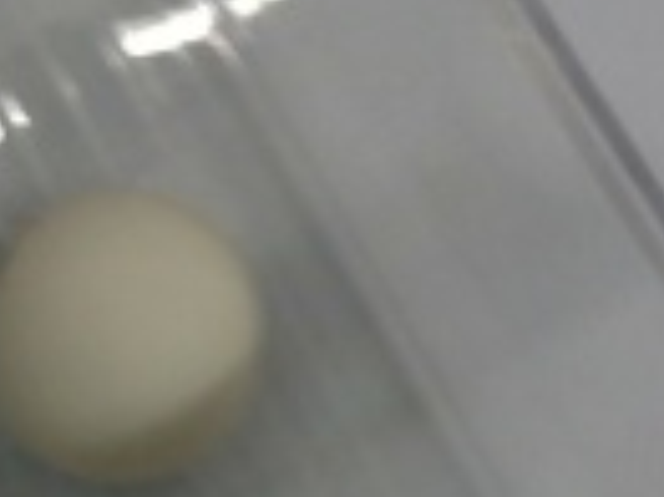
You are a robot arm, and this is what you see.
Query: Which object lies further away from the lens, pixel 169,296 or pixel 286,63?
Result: Pixel 286,63
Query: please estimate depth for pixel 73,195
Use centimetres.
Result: 17.5 cm
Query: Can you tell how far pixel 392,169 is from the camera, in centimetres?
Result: 18.8 cm
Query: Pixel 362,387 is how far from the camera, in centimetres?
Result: 17.9 cm
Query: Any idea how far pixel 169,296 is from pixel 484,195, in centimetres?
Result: 5.9 cm
